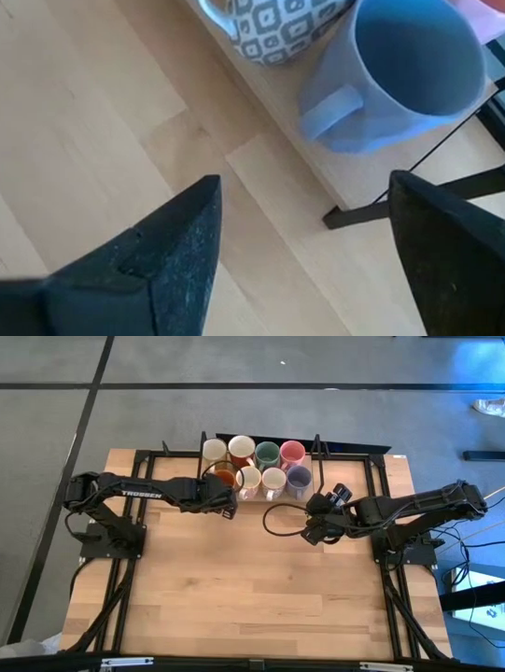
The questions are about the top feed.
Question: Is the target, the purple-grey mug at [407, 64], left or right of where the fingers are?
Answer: right

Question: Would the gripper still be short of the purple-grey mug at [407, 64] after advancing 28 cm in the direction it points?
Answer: no

